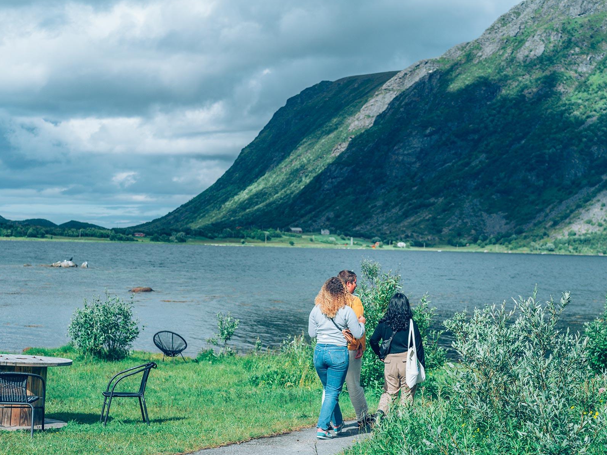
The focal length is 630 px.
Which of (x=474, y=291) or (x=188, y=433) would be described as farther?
(x=474, y=291)

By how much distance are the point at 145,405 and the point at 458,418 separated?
639 cm

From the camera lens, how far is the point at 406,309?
34.1 feet

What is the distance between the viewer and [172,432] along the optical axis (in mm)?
10674

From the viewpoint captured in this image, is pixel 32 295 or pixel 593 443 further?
pixel 32 295

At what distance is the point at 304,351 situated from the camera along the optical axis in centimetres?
1945

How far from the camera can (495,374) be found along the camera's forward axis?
737cm

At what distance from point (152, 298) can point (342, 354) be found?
1949 inches

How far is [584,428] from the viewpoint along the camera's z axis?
6.16m

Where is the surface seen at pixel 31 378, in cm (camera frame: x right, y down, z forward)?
(-465, 258, 1061)

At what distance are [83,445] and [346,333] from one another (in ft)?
14.3

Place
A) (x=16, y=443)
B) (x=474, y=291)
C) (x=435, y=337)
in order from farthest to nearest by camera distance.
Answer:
(x=474, y=291) > (x=435, y=337) > (x=16, y=443)

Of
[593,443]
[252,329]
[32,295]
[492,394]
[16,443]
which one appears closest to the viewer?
[593,443]

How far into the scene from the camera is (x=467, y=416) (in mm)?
7927

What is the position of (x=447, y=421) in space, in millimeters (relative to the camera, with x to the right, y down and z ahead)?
(1841, 2484, 8098)

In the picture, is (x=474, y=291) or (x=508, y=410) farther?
(x=474, y=291)

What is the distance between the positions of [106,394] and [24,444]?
212 centimetres

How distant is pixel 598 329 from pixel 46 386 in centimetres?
1530

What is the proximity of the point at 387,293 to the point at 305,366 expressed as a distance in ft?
13.9

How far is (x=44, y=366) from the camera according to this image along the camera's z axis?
10.8 m

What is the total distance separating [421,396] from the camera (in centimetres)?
1110

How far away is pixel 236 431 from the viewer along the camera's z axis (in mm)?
10688

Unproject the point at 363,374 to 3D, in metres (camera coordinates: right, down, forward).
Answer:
(1.46, 3.61, 15.41)
